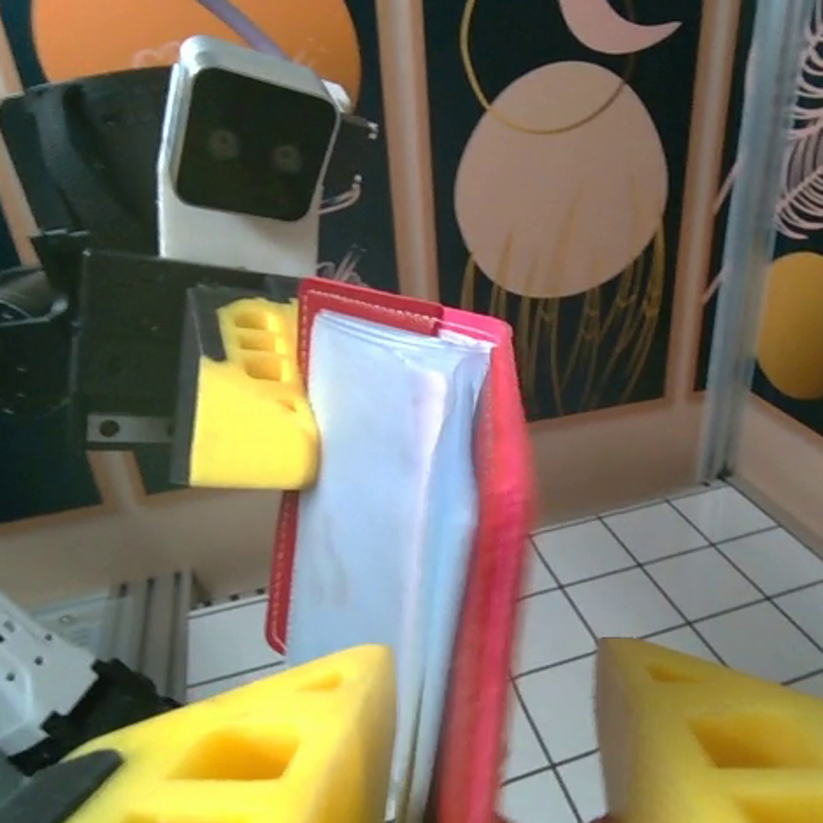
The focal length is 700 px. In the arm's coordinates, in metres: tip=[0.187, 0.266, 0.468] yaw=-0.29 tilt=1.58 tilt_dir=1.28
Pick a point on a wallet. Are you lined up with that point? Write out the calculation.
Wallet: at (469, 620)
Spot straight below the gripper: (494, 677)
Offset right in the image: about -0.003 m
Offset up in the image: about -0.009 m (measured in the arm's xy plane; from this camera angle, the point appears above the landing spot)
Image right, in the arm's axes = (cos(yaw), sin(yaw)) = (cos(-0.29), sin(-0.29)) = (0.958, -0.286)
Image up, in the arm's axes = (-sin(yaw), cos(yaw)) = (0.286, 0.958)
Move = offset right * image right + offset up * image up = -0.003 * (0.958, -0.286) + (-0.009) * (0.286, 0.958) = (-0.005, -0.008) m
New position = tip + move = (0.187, 0.266) + (-0.005, -0.008) = (0.182, 0.258) m
Distance to move = sqrt((-0.005)^2 + (-0.008)^2) = 0.009 m
Lined up (within 0.02 m)? 0.009 < 0.02, so yes
